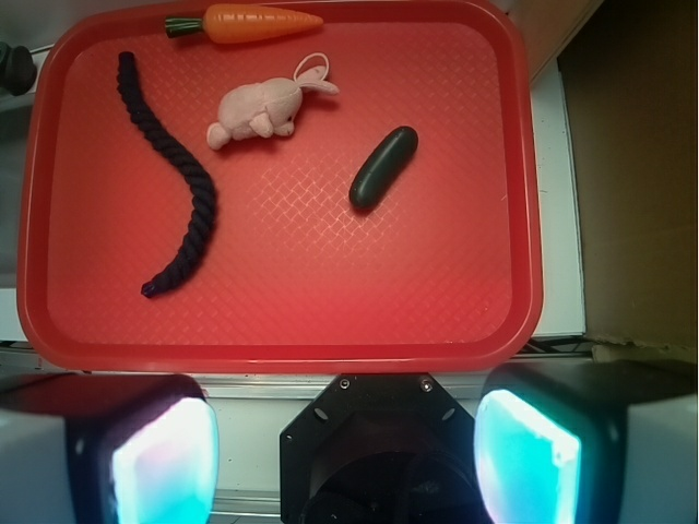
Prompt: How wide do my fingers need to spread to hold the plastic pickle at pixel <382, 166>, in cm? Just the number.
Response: 2.8

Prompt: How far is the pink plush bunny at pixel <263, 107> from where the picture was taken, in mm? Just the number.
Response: 265

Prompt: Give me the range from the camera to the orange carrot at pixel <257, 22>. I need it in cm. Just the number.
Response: 29.1

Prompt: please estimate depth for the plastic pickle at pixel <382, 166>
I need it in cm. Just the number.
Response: 27.2

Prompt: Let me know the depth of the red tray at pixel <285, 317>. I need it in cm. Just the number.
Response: 28.8

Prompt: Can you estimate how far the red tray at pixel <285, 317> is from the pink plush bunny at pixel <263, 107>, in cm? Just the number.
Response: 16.1

